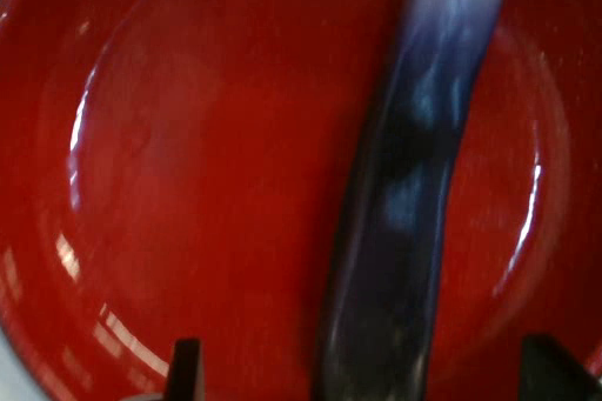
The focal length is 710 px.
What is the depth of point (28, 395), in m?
0.297
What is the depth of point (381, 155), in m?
0.249
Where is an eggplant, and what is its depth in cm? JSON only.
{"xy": [401, 221], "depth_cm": 24.9}
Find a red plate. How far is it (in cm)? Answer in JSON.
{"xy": [26, 186], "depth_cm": 27.1}
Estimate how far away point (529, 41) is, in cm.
26.1
